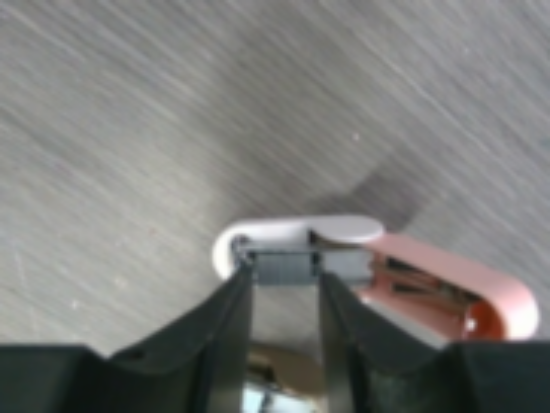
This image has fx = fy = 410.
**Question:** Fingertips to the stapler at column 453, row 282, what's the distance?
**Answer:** About 58 mm straight-line.

